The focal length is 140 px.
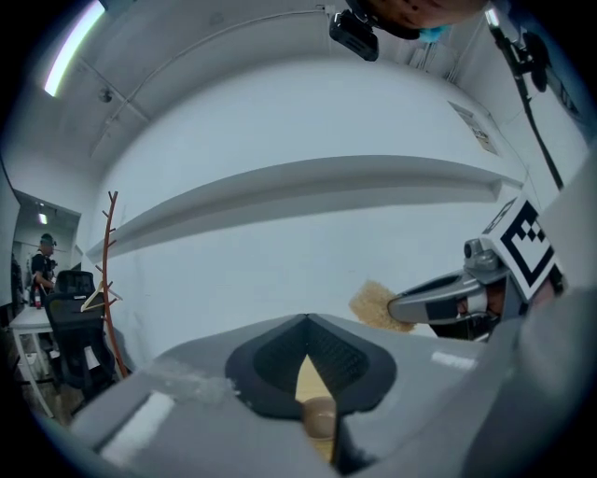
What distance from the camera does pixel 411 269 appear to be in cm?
48.8

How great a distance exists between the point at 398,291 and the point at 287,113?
0.909 meters

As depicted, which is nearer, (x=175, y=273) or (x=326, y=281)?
(x=326, y=281)

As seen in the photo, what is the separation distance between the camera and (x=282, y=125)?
1.640 ft

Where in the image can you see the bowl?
(318, 416)

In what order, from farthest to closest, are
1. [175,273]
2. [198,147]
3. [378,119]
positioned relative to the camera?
[175,273]
[198,147]
[378,119]

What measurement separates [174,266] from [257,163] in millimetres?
701

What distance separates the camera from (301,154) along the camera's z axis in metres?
0.460

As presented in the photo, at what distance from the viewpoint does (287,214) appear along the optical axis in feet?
1.941

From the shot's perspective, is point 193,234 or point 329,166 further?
point 193,234

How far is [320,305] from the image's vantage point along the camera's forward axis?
517mm

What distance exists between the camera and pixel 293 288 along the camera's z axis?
54.0 centimetres

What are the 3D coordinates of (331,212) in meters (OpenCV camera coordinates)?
(0.130, -0.118, 0.571)

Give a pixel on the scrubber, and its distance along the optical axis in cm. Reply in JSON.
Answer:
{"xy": [375, 305], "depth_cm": 15.2}

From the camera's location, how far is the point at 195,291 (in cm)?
58.2

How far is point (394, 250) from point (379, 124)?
54.1 cm

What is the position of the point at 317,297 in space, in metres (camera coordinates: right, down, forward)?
(0.067, 0.221, 0.523)

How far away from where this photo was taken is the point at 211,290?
57.4 centimetres

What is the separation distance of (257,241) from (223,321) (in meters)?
0.407
